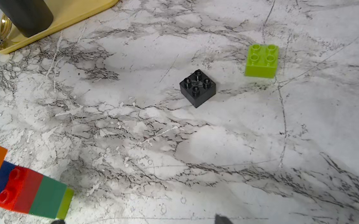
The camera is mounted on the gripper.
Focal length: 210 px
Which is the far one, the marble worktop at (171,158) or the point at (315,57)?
the point at (315,57)

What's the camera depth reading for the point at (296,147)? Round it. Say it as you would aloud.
twenty-four centimetres

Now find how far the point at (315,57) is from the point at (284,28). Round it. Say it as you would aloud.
six centimetres

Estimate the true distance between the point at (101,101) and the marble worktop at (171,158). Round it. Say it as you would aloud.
fourteen centimetres

